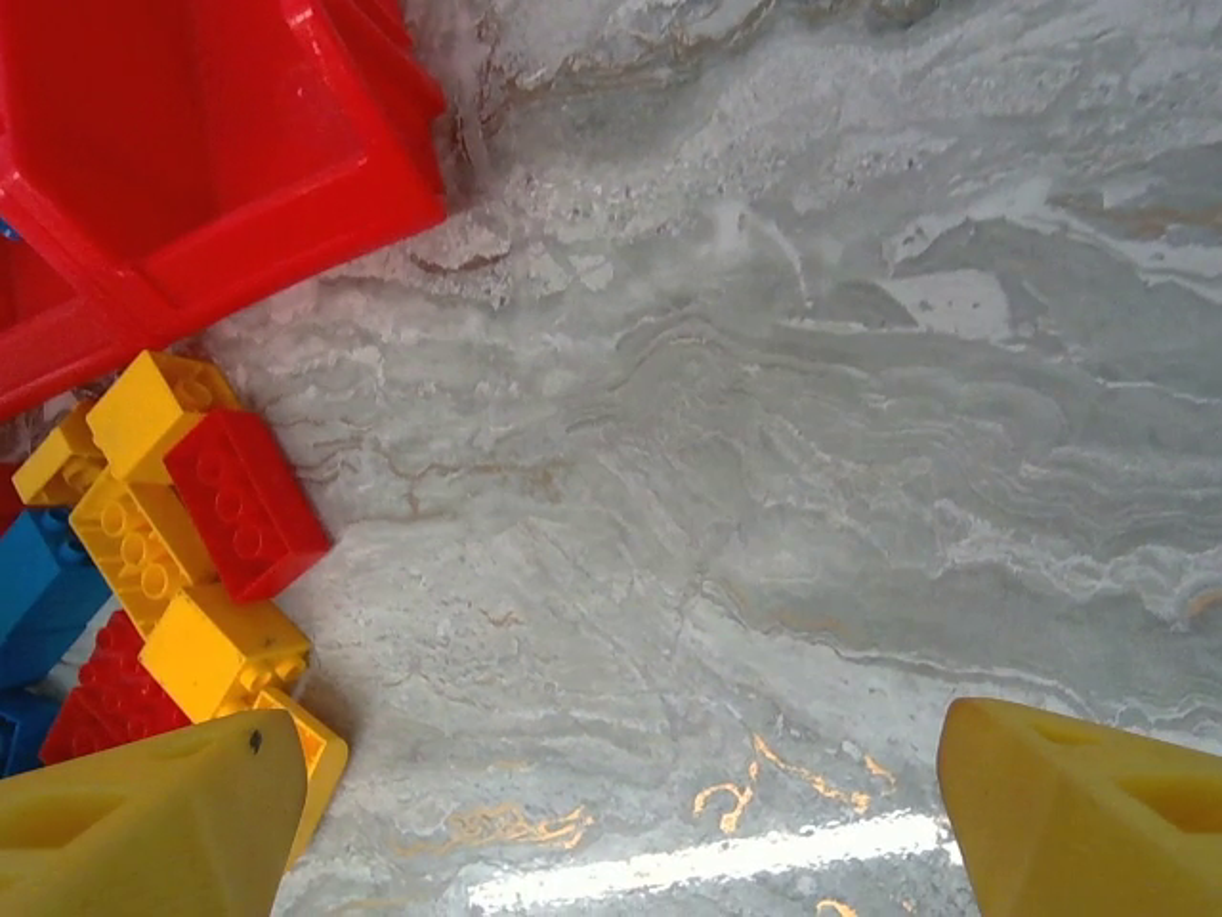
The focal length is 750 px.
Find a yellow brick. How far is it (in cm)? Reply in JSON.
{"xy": [163, 392], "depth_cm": 26.5}
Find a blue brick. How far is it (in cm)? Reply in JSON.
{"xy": [52, 587], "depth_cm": 27.9}
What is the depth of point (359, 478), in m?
0.271
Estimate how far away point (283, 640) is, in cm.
26.4
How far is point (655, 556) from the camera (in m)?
0.232
